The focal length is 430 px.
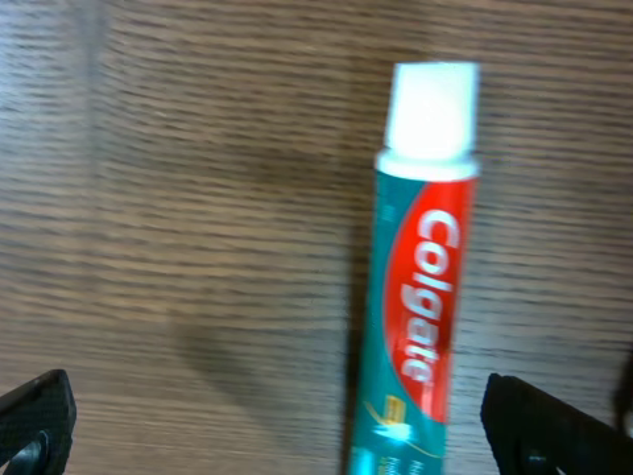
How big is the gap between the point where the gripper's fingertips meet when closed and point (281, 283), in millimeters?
33

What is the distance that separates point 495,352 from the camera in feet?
0.438

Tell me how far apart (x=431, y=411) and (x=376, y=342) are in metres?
0.026

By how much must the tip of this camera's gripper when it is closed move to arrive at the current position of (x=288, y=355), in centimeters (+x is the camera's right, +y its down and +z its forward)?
(-0.2, 0.1, 3.3)

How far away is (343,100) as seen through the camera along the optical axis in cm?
10.3

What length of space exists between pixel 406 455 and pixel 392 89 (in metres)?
0.102

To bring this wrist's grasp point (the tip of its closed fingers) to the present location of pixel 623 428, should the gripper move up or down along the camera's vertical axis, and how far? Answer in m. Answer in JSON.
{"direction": "down", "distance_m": 0.030}

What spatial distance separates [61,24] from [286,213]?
0.068m

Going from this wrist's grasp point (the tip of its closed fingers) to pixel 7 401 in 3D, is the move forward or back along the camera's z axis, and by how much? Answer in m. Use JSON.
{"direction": "back", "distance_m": 0.024}

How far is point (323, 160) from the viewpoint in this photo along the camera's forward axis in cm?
10.8

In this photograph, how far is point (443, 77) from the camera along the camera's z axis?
0.087 meters

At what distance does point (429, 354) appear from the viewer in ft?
0.354

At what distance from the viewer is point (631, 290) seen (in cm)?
13.0

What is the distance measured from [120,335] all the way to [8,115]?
0.064 metres

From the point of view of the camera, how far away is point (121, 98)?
0.098m

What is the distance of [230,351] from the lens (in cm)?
12.5

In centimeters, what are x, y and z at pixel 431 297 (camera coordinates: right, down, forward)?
(2.6, 1.4, 10.1)

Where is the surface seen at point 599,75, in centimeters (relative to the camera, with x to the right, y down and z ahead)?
(6.9, -3.9, 10.8)

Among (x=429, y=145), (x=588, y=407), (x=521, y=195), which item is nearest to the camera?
(x=429, y=145)

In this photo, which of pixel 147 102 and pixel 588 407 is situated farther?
pixel 588 407

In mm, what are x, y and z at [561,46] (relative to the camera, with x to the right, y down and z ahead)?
(58, -45, 104)

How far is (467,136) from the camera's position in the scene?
0.092m

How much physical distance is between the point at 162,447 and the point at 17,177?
0.307 ft

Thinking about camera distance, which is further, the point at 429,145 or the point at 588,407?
the point at 588,407

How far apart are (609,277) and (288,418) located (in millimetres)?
105

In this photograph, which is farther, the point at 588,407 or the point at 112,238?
the point at 588,407

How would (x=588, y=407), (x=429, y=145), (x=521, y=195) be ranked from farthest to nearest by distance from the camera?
(x=588, y=407) > (x=521, y=195) > (x=429, y=145)
